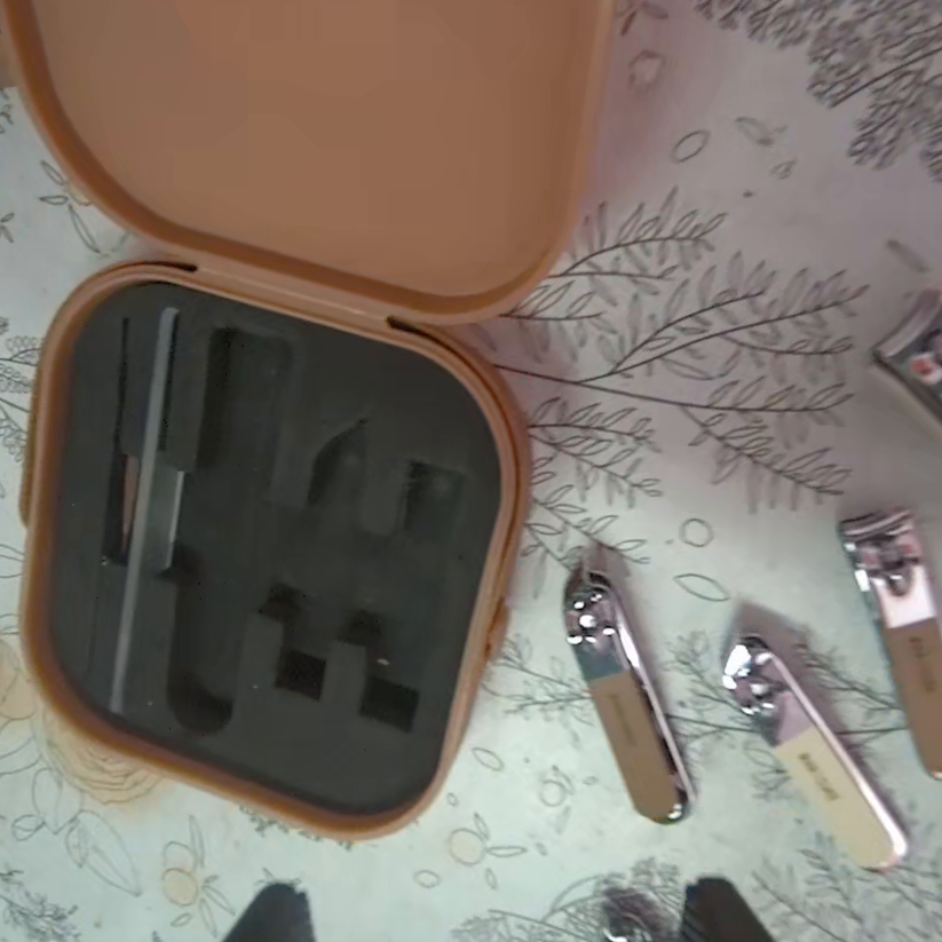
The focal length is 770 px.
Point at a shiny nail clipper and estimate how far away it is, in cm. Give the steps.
Position in the image: (837, 788)
Opposite edges: (733, 644), (892, 865)
Span in the image = sqrt((892 - 733)^2 + (865 - 644)^2) = 272 px
True span ≈ 5.8 cm
Distance = focal length * true span / span in the image = 770 * 5.8 / 272 = 16.4 cm
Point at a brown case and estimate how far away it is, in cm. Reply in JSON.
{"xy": [302, 15], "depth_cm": 13.2}
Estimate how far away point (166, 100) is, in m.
0.146
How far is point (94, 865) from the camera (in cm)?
21.3
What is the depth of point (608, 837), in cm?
18.3
